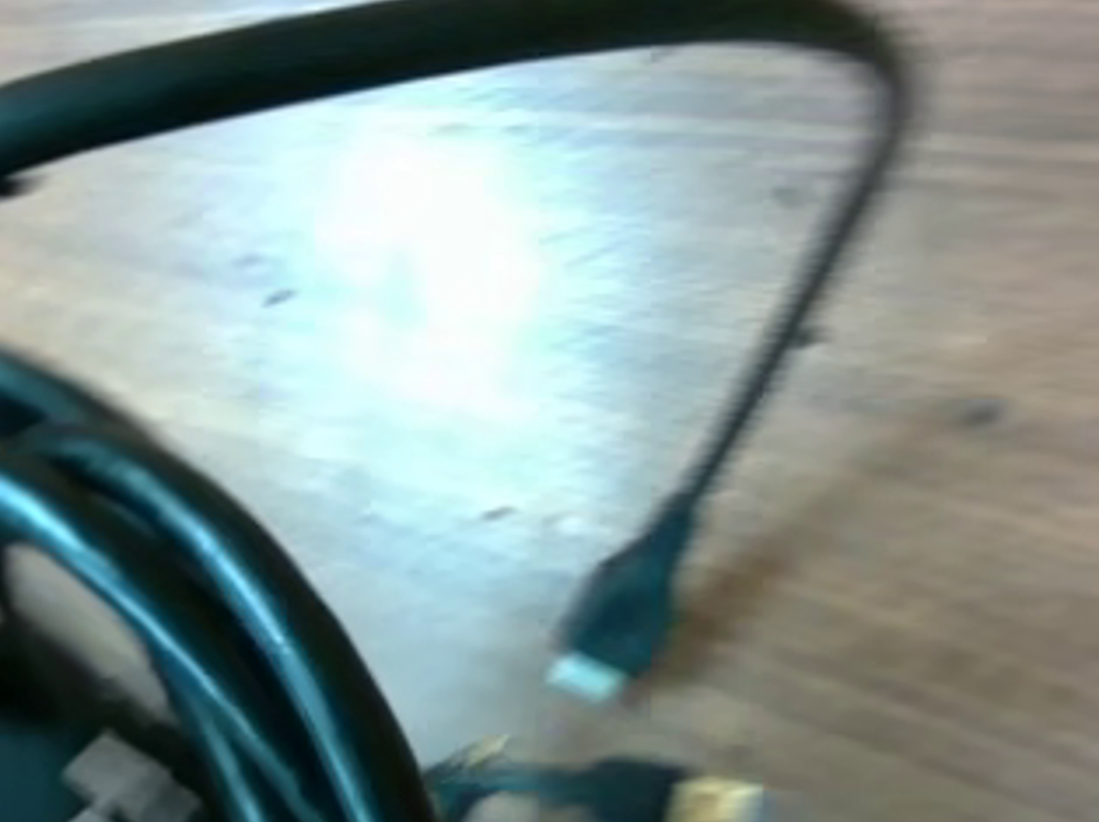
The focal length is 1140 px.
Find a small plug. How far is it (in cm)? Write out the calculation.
Position in the image: (617, 620)
Opposite edges: (582, 697), (682, 496)
Span in pixels = sqrt((682 - 582)^2 + (697 - 496)^2) = 225 px
True span: about 5.3 cm
Distance = focal length * true span / span in pixels = 1140 * 5.3 / 225 = 26.9 cm
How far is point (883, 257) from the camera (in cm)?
24.1
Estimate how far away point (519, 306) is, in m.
0.29
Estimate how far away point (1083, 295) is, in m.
0.22
